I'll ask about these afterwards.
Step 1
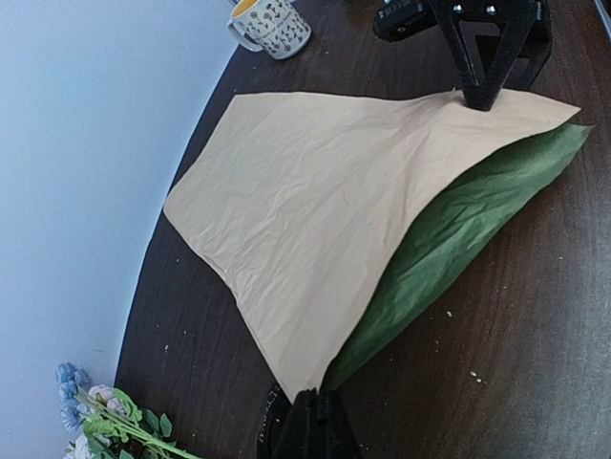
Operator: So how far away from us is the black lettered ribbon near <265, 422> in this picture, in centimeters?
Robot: Approximately 27.7 centimeters.
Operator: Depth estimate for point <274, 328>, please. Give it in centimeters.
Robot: I'd say 30.5 centimeters.
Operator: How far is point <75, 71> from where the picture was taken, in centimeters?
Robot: 43.1 centimeters or so.
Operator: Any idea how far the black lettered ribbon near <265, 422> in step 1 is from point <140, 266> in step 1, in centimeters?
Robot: Close to 45.1 centimeters.
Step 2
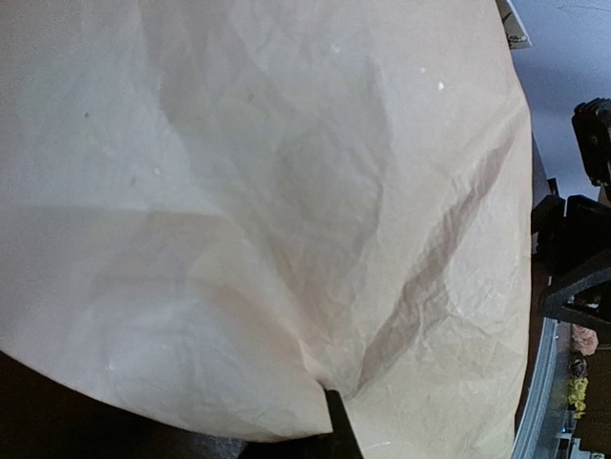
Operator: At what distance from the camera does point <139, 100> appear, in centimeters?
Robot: 6.9 centimeters or so.
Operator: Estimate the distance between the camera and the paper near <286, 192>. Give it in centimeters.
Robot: Its depth is about 9.4 centimeters.
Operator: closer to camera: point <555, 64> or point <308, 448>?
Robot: Point <308, 448> is closer to the camera.
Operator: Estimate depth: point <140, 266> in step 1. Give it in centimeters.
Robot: About 58.7 centimeters.
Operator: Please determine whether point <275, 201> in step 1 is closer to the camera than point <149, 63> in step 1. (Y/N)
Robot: Y
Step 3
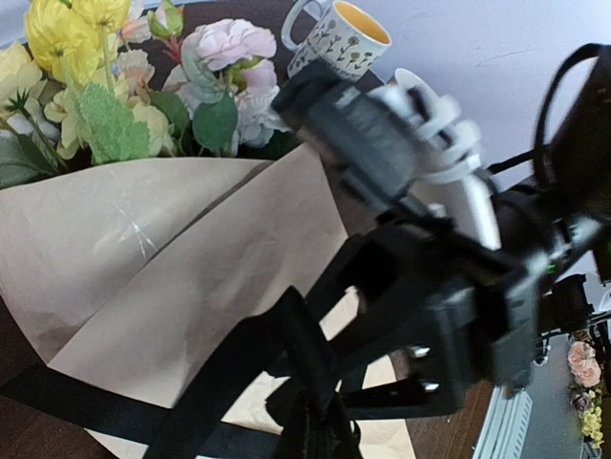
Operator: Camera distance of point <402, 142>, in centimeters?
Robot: 9.5 centimeters, roughly.
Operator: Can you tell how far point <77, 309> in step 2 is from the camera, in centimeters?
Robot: Its depth is about 5.7 centimeters.
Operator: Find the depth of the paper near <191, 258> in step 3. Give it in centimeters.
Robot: 16.2 centimeters from the camera.
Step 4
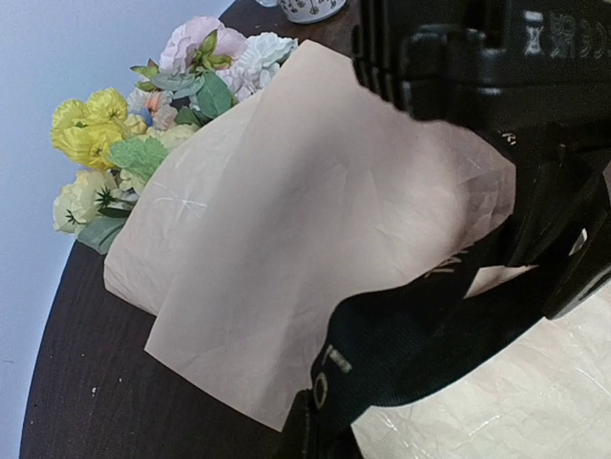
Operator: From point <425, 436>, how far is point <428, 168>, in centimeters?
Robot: The distance is about 13.3 centimeters.
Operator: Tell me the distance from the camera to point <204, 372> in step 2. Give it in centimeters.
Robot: Estimated at 6.7 centimeters.
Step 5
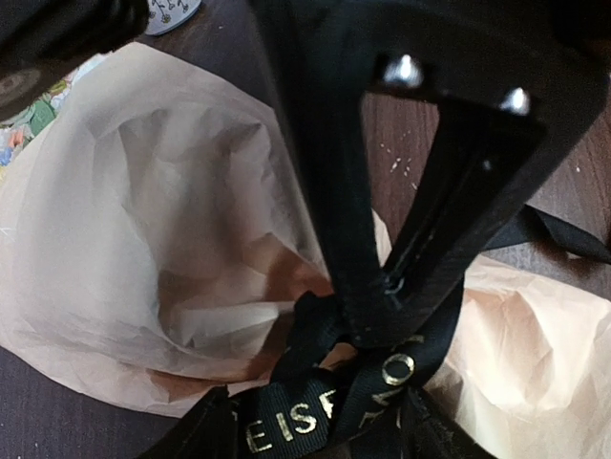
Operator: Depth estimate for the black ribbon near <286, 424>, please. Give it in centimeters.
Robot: Estimated at 8.5 centimeters.
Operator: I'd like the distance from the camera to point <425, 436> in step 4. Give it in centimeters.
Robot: 10.9 centimeters or so.
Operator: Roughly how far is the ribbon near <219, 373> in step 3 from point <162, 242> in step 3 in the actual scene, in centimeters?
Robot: I get 7.4 centimeters.
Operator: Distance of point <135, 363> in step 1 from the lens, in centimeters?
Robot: Close to 48.1 centimeters.
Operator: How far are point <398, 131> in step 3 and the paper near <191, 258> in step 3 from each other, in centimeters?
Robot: Straight line: 12.2 centimeters.
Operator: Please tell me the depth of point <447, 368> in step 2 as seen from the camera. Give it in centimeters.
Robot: 12.1 centimeters from the camera.
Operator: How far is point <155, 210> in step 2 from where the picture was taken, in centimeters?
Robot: The camera is 7.2 centimeters from point <155, 210> in step 2.
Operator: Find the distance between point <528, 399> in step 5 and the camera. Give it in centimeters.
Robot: Point <528, 399> in step 5 sits about 8.7 centimeters away.
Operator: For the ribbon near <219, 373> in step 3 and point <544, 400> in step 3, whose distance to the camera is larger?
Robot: Point <544, 400> in step 3 is the more distant one.
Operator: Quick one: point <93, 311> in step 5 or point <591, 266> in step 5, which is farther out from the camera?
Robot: Probably point <591, 266> in step 5.
